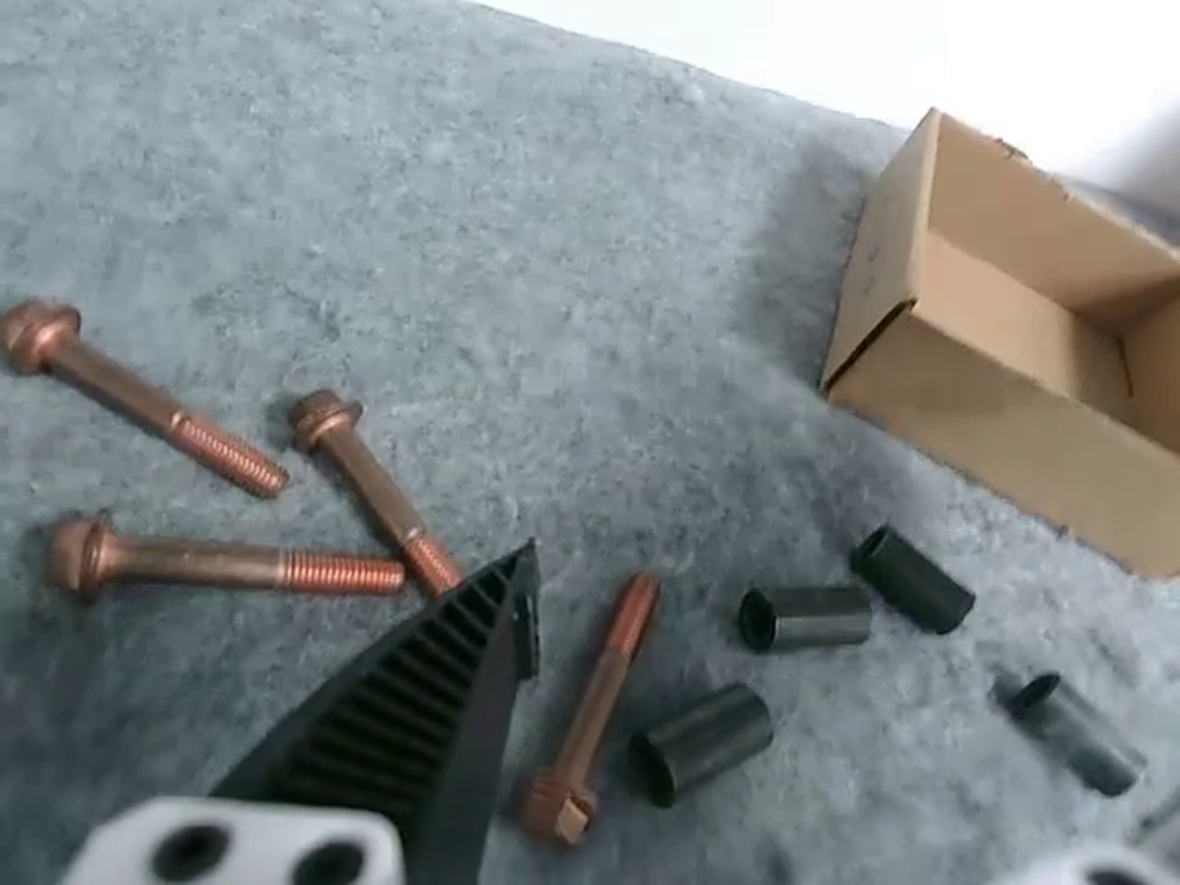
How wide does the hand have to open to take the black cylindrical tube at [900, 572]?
0.7 inches.
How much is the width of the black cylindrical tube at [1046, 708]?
0.7 inches.
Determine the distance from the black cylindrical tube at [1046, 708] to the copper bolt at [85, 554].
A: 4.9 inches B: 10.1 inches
B: 10.1 inches
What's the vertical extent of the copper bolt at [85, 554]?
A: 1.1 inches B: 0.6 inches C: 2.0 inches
B: 0.6 inches
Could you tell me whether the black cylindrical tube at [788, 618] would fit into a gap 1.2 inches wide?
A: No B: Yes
B: Yes
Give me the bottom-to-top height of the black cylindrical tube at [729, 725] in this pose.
0.6 inches.
